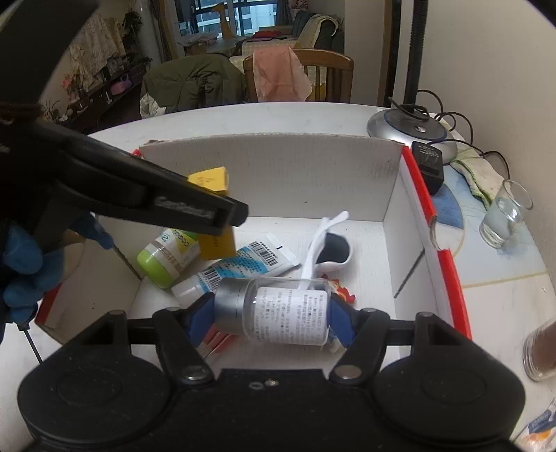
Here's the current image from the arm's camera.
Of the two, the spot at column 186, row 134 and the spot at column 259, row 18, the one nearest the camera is the spot at column 186, row 134.
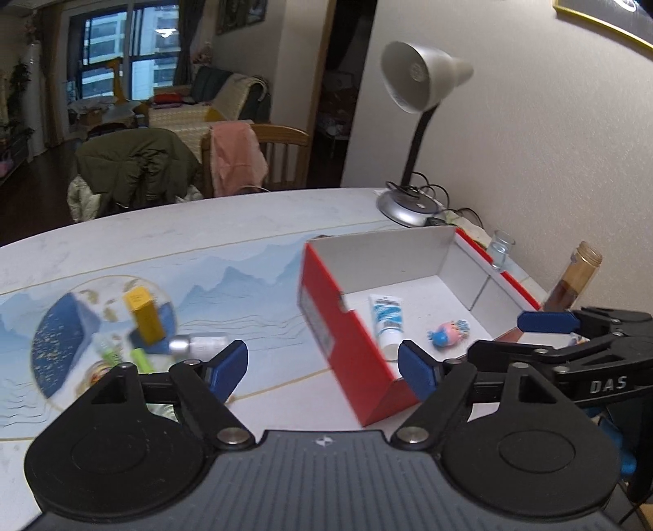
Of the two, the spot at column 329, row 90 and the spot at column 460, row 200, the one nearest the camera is the spot at column 460, row 200.
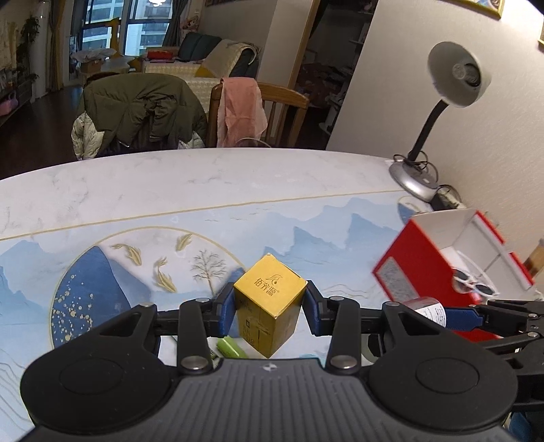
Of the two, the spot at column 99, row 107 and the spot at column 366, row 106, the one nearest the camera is the spot at column 99, row 107.
